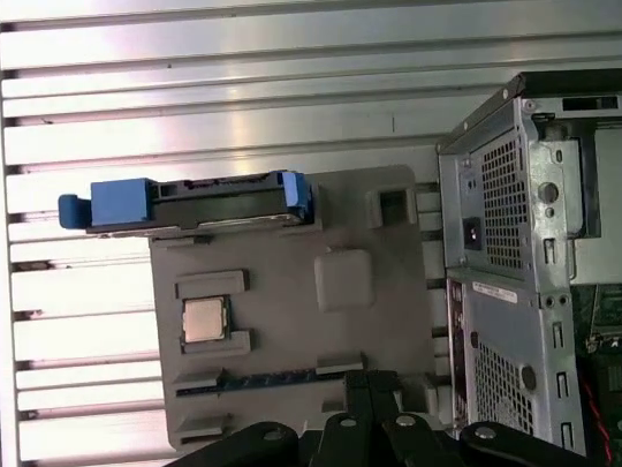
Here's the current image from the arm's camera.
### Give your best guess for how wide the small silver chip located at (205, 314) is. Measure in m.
0.033 m

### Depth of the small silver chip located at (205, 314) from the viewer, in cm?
35.6 cm

